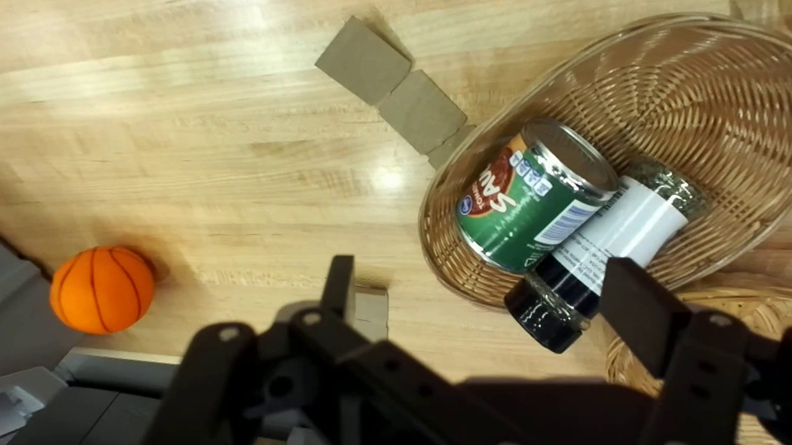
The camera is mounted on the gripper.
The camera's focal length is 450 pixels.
### I'm wondering how far the green can seen at (548, 181) is from the tan woven basket seen at (744, 294).
A) 36.1 centimeters
B) 19.8 centimeters
C) 65.7 centimeters
D) 10.9 centimeters
B)

### What does the green can measure lengthwise?
A) 4.5 centimeters
B) 9.7 centimeters
C) 14.2 centimeters
D) 6.6 centimeters
B)

### check: width of the green can < 10 centimeters?
A) No
B) Yes
B)

